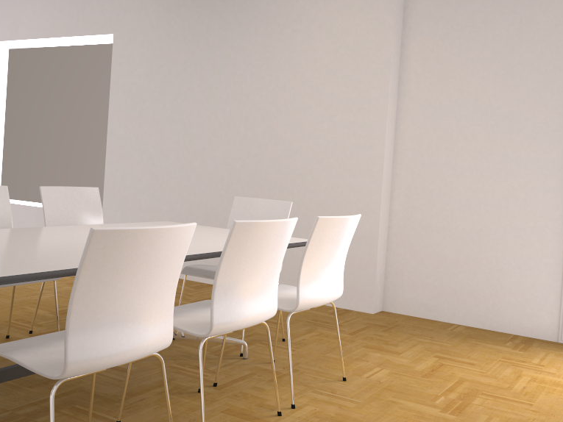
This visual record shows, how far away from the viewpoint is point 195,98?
636 centimetres

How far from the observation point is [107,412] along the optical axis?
3.00 metres

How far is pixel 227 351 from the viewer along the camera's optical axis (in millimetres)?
4056

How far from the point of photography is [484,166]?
16.5ft

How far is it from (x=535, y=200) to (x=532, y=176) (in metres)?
0.18

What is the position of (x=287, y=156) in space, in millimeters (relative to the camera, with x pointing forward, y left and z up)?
(5807, -54, 490)

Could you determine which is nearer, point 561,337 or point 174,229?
point 174,229

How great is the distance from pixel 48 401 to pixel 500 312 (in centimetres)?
336

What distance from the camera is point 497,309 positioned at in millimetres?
5012

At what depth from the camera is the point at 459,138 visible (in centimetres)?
514

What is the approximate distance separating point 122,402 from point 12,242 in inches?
34.6

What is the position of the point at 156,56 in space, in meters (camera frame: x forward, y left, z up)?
(6.63, 1.27, 1.57)

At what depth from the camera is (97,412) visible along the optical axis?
2988 millimetres

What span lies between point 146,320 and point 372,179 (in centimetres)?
338

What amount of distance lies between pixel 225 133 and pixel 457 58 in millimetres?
2252

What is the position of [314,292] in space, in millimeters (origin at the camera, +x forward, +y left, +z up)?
(3262, -166, -404)

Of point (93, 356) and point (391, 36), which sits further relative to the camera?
point (391, 36)

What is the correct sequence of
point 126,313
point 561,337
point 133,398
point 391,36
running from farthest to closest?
point 391,36, point 561,337, point 133,398, point 126,313

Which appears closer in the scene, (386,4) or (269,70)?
(386,4)

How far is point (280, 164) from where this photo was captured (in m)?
5.85

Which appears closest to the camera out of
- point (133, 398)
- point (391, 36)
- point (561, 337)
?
point (133, 398)

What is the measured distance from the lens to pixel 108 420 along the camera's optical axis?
291cm

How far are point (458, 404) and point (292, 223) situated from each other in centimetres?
134
